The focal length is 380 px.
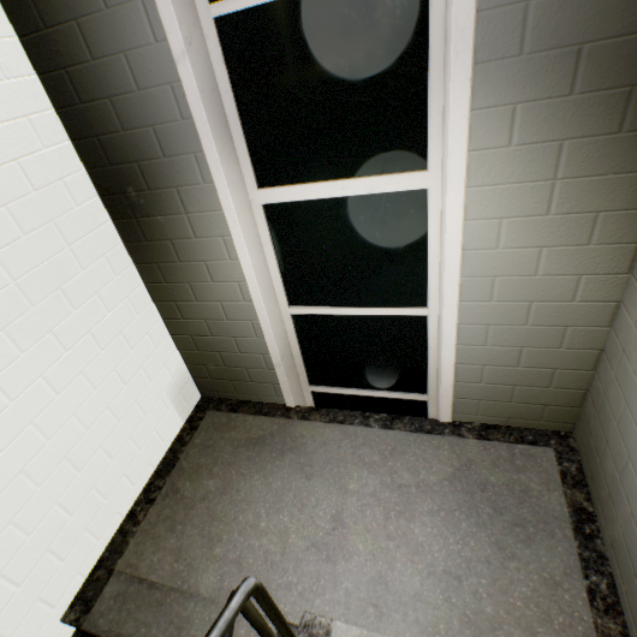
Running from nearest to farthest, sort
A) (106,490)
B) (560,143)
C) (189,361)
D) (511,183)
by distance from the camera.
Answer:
(560,143), (511,183), (106,490), (189,361)

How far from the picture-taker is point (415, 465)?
2669 millimetres

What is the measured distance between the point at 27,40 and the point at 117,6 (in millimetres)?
614

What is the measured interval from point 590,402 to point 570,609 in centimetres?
113

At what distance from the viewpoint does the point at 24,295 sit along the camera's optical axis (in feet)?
6.66

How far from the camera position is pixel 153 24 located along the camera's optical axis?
6.01ft

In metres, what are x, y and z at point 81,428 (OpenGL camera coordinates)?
(-1.51, -0.70, -2.35)

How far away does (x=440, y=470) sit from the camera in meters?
2.61

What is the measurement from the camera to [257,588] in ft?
4.05

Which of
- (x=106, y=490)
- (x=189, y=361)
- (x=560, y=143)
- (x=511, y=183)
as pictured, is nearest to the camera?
(x=560, y=143)

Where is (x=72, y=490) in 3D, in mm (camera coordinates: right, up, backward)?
(-1536, -1080, -2293)

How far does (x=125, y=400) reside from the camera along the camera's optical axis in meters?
2.70

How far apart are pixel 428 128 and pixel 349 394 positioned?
2127mm

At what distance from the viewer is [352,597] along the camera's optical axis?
208 centimetres

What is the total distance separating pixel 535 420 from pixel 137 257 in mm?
3035

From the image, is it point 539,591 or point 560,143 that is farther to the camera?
point 539,591

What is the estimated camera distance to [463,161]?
1841 millimetres

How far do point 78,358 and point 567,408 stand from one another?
10.4ft

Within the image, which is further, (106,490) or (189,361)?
(189,361)

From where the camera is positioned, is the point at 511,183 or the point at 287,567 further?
the point at 287,567

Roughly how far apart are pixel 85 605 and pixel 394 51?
11.5 feet

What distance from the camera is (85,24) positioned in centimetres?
190

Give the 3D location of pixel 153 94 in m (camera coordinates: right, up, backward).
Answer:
(-0.87, 1.16, -2.02)
